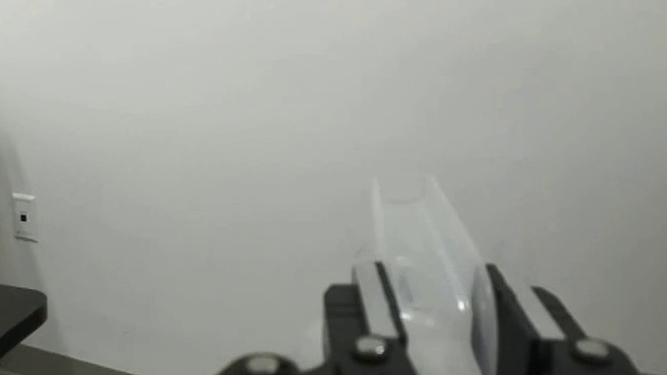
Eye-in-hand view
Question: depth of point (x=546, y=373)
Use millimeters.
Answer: Roughly 124 mm

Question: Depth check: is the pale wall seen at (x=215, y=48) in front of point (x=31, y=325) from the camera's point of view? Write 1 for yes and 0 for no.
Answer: 0

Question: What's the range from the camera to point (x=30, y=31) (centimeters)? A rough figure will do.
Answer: Roughly 156 cm

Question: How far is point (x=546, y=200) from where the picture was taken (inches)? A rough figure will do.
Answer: Roughly 53 in

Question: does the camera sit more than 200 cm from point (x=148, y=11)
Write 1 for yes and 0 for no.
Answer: 0

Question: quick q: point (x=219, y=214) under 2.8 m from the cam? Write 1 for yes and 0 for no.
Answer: 1

